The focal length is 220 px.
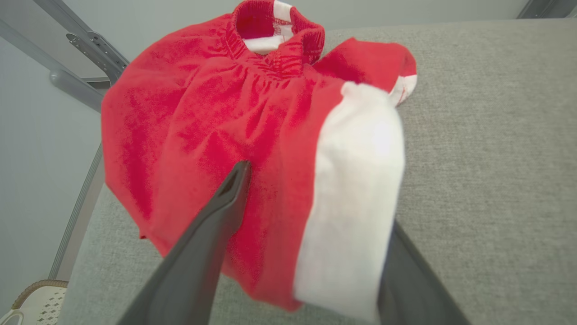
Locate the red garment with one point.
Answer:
(203, 113)

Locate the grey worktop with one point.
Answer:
[486,157]

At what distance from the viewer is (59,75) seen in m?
0.394

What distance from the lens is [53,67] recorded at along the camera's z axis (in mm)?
392
